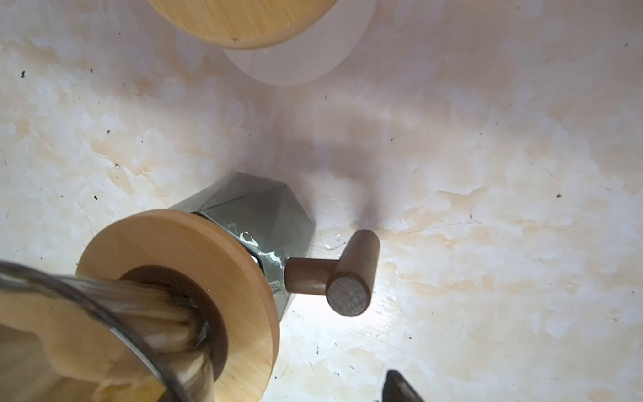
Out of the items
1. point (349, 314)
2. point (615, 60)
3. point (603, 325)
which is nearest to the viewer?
point (349, 314)

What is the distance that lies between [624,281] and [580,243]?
0.110 feet

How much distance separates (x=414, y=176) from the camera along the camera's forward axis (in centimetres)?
20.9

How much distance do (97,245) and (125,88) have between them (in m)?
0.14

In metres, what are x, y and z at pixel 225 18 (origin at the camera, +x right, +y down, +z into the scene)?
(-0.035, -0.061, 0.110)

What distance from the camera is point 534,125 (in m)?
0.20

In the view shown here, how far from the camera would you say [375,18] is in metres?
0.19

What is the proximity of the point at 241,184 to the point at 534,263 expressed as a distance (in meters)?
0.20

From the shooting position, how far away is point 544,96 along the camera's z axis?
0.631 ft

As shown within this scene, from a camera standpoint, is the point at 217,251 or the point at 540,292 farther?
the point at 540,292

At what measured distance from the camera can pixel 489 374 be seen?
0.750ft

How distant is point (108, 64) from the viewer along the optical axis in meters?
0.22

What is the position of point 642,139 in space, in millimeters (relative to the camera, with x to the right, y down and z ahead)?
(173, -30, 192)

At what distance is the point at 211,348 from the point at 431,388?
0.19 meters

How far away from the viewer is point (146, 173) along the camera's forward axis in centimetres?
23.1

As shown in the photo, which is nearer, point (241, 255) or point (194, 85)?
point (241, 255)

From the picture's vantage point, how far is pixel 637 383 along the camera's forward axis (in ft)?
0.71
